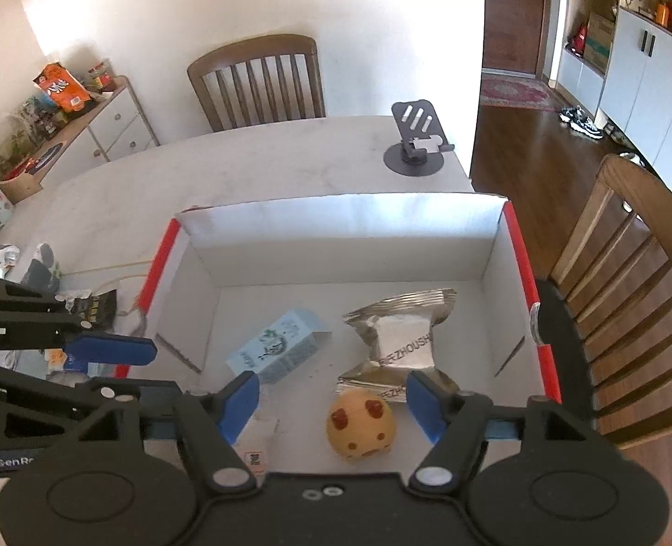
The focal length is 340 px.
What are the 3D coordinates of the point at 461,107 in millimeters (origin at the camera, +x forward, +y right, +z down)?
(1131, 469, -628)

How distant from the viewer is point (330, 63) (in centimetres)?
102.5

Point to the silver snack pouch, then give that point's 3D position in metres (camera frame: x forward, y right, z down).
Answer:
(398,342), at (0.246, 0.046, 0.051)

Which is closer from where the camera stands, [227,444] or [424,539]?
[424,539]

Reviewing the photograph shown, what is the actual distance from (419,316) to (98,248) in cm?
47.9

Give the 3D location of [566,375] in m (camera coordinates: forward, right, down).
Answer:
(0.528, 0.441, 0.186)

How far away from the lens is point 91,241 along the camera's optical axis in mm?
458

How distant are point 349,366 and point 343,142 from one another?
34.3 centimetres

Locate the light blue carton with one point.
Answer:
(278, 346)

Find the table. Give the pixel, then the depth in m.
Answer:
(110, 198), 0.520 m

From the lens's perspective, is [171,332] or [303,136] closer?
[171,332]

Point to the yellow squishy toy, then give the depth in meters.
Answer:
[361,424], 0.188 meters

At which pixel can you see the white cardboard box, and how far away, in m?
(341, 222), 0.276 m

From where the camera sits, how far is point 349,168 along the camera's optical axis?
17.79 inches

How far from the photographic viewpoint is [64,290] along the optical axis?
1.327ft

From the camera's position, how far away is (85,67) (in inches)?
35.57

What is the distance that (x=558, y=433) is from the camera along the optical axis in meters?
0.067

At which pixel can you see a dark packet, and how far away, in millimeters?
(94, 307), 337 millimeters

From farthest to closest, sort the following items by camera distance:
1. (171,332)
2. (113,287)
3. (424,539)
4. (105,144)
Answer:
(105,144)
(113,287)
(171,332)
(424,539)

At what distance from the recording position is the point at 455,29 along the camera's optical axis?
878 millimetres

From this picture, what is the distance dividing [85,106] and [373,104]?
1.048m

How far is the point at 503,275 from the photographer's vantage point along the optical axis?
0.246 metres

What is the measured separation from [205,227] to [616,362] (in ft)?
3.758
